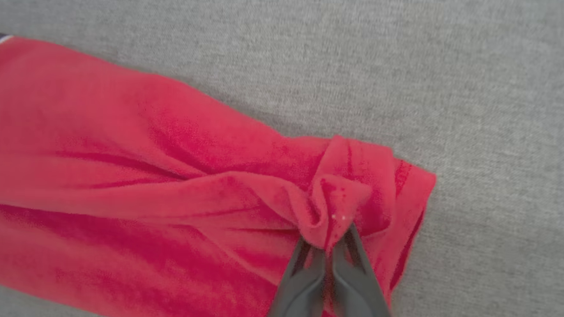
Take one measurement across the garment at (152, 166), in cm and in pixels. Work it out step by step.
Physical span: about 10.9 cm
Edge pixels: (106, 315), (179, 82)
Span in pixels = sqrt((179 - 106)^2 + (315 - 82)^2) = 244 px
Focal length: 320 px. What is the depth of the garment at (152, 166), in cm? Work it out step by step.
Distance = focal length * physical span / span in pixels = 320 * 10.9 / 244 = 14.3 cm
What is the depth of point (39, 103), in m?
0.141
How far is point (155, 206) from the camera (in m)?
0.127
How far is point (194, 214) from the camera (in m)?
0.126
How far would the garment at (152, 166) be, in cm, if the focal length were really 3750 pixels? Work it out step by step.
Distance = focal length * physical span / span in pixels = 3750 * 10.9 / 244 = 167.5 cm
